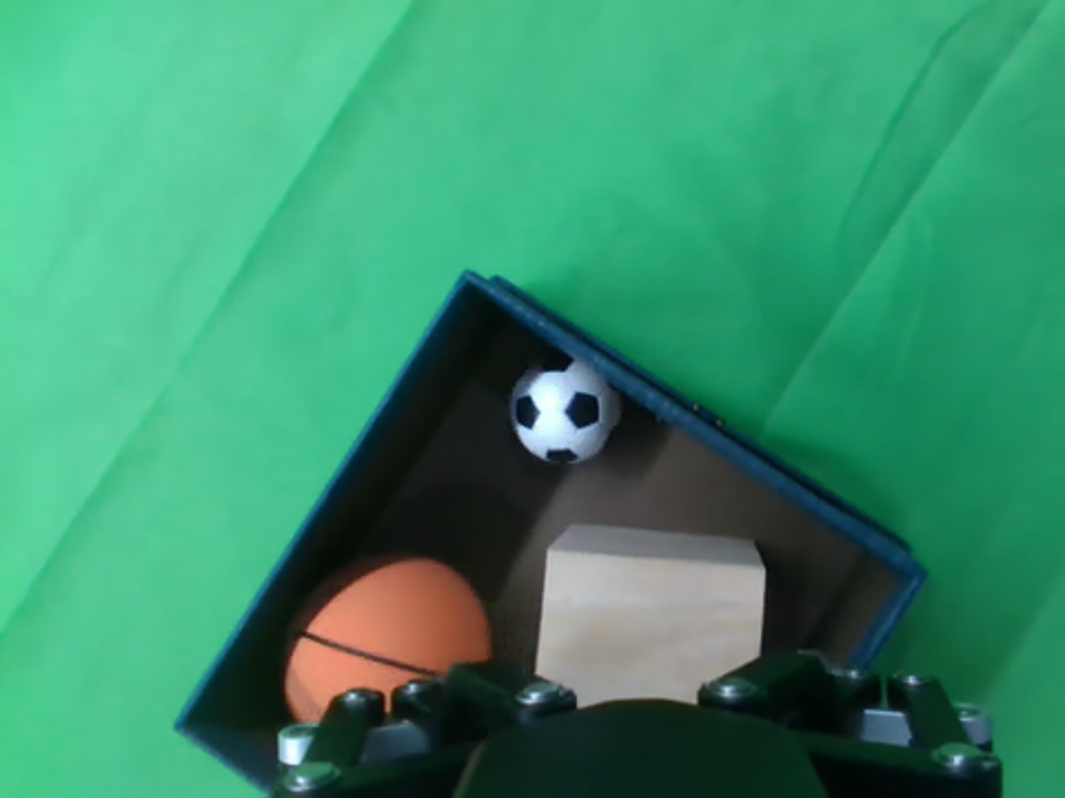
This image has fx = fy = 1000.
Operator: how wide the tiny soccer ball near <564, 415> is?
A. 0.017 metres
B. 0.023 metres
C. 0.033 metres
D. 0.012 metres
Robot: C
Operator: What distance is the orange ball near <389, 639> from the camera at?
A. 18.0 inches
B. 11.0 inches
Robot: B
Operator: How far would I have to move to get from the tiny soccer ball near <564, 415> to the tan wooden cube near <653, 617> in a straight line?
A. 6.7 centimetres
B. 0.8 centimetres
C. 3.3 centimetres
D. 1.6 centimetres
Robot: A
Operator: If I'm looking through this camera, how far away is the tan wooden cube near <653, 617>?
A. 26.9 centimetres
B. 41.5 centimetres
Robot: A
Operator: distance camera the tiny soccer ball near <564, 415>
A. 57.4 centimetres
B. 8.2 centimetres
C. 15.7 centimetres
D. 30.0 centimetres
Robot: D
